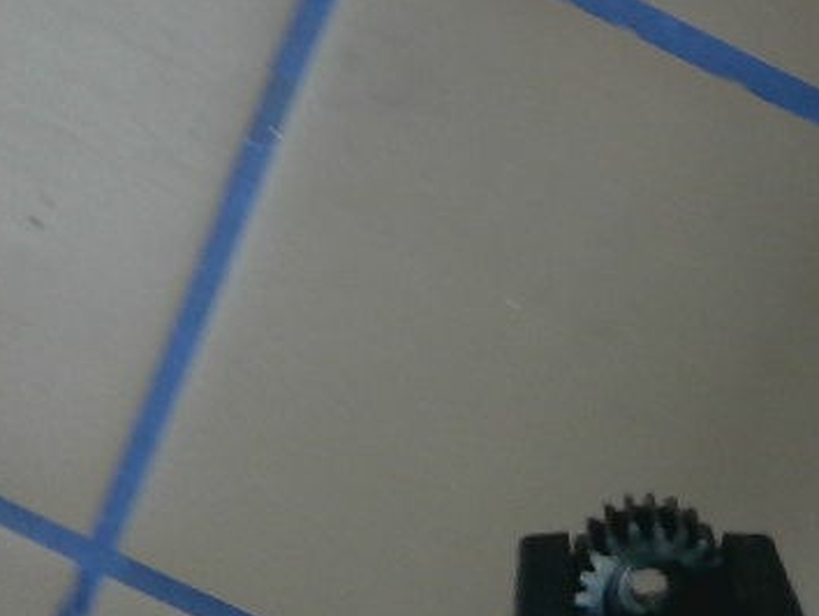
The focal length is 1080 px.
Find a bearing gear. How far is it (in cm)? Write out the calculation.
Pixel: (646, 556)
Edge pixels: (579, 583), (704, 583)
Size in pixels = 704 − 579 = 125 px
True size ≈ 1.7 cm
Depth = focal length × true size ÷ size in pixels = 1080 × 1.7 ÷ 125 = 14.7 cm
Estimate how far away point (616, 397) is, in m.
0.344
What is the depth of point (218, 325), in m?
0.348
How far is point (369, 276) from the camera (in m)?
0.341
